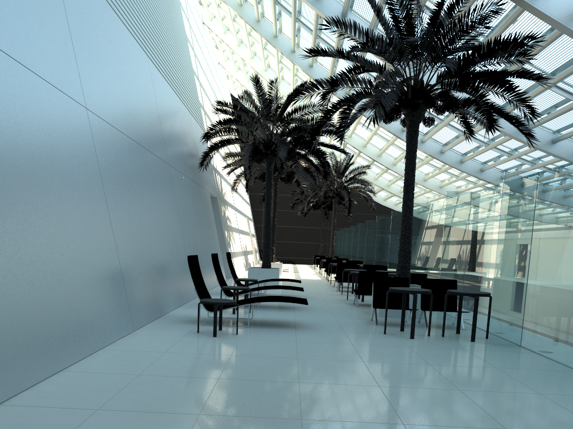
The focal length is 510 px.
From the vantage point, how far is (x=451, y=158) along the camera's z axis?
23024 millimetres

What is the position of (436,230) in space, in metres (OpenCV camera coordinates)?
(3.76, 0.41, 13.08)

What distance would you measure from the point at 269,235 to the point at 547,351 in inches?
431

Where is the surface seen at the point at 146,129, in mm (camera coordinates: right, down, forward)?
(-2924, -1744, 11254)

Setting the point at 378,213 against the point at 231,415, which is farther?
the point at 378,213

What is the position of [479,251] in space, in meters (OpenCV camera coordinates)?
(3.72, 0.72, 9.94)

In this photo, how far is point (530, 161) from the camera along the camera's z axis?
65.6 feet

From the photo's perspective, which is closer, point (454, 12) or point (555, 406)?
point (555, 406)

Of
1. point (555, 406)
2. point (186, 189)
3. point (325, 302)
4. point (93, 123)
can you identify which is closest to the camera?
point (555, 406)

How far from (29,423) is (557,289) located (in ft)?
21.4

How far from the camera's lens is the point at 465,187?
27.7 metres

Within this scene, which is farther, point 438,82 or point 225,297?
point 225,297

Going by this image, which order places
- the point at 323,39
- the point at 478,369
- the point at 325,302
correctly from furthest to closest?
the point at 323,39, the point at 325,302, the point at 478,369

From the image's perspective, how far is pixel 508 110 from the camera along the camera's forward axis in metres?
16.2

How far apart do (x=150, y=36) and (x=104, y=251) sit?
27.6ft

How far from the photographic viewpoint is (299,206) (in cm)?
4176

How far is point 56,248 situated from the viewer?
18.5 feet

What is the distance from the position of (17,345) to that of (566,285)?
6.48m

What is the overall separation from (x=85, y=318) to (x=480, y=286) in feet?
23.4

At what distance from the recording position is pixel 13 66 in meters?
5.75

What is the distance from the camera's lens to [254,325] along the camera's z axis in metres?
8.68

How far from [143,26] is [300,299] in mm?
8045

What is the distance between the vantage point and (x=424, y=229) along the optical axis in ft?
44.5
